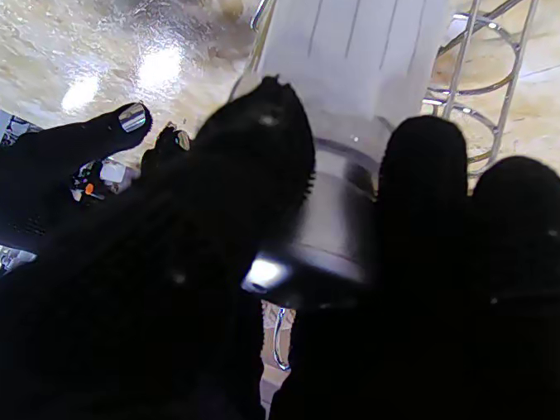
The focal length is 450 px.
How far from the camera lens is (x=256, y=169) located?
8.4 centimetres

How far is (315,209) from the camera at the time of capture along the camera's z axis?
10.8 cm

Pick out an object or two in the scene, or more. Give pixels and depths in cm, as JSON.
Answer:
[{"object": "white seasoning bottle", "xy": [355, 35], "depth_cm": 12.9}]

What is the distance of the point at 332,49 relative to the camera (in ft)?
0.42

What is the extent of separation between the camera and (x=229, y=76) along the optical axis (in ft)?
1.24

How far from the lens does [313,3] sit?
0.13m

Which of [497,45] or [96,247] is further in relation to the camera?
[497,45]

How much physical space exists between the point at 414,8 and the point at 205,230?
0.324 feet

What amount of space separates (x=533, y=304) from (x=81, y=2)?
1.183 ft

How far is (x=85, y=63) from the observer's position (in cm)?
45.4

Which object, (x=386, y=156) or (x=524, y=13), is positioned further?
(x=524, y=13)

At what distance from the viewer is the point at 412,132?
0.11 metres

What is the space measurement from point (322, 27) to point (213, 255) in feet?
0.28

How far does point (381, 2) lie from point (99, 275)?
0.356 ft

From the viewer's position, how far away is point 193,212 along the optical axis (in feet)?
0.23

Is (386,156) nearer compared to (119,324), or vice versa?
(119,324)

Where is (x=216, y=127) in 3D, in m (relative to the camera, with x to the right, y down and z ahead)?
(-0.013, -0.016, 0.094)

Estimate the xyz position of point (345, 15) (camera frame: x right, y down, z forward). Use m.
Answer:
(0.018, -0.054, 0.130)
